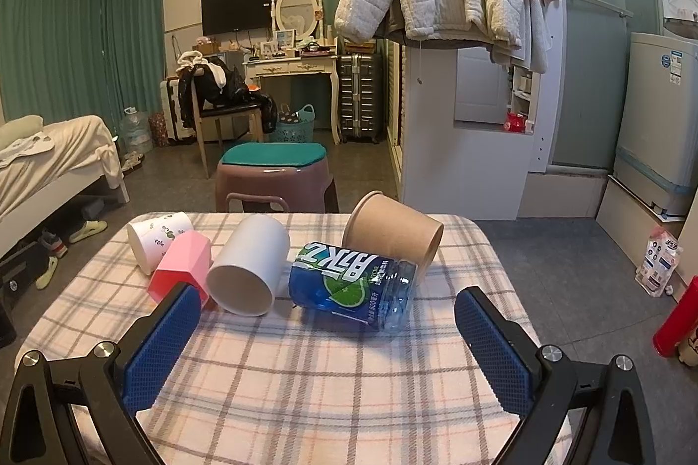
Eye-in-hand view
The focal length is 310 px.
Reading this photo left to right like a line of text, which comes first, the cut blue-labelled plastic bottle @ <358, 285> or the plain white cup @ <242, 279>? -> The plain white cup.
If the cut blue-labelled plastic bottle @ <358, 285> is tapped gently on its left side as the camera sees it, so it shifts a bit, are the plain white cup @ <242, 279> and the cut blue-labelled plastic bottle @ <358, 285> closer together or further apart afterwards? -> Further apart.
